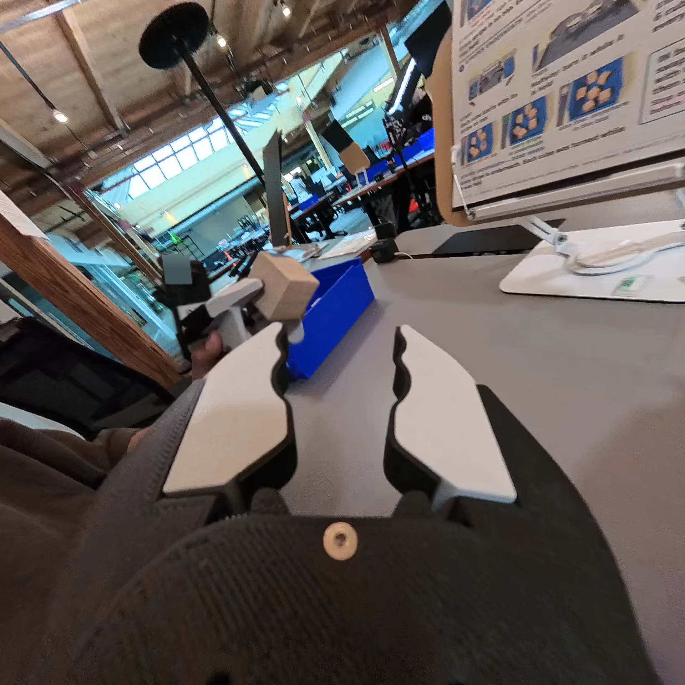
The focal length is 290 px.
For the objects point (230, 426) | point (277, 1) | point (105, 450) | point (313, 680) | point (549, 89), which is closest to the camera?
point (313, 680)

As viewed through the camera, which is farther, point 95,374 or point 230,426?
point 95,374

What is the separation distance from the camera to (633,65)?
0.765ft

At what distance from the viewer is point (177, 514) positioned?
5.7 centimetres

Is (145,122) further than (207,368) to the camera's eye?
Yes

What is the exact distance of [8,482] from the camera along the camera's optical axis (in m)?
0.254

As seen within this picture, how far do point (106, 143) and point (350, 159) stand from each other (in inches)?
187.60

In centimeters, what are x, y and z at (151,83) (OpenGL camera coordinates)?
(-299.1, 406.5, -450.7)

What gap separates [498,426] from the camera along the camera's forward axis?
79 mm

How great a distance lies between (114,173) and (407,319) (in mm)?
6543

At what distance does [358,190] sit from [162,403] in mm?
2730

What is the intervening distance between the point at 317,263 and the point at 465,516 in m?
1.198

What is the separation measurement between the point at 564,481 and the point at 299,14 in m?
7.440

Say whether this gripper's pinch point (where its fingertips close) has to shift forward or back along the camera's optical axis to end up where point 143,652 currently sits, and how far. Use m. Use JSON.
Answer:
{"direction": "back", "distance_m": 0.107}

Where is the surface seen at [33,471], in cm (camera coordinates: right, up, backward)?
(-29.3, -12.2, -27.2)

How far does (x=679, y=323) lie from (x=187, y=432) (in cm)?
41.7

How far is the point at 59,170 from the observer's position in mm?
4540

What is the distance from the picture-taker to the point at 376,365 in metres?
0.475

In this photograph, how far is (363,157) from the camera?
2554 millimetres

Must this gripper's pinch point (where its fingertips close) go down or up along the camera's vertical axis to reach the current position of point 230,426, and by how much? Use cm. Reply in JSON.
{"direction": "down", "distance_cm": 2.9}

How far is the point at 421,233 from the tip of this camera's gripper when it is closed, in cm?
83.7

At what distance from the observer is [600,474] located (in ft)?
0.715

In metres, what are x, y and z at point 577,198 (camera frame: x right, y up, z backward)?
(0.236, 0.145, -0.288)

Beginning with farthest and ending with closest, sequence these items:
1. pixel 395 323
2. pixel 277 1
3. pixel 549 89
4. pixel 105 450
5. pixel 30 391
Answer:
pixel 277 1
pixel 30 391
pixel 395 323
pixel 105 450
pixel 549 89

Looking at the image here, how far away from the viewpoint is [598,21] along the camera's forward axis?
243 millimetres

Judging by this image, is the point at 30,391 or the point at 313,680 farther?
the point at 30,391

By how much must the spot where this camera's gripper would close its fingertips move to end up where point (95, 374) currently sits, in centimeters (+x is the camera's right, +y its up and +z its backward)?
(-79.8, -11.0, -78.2)
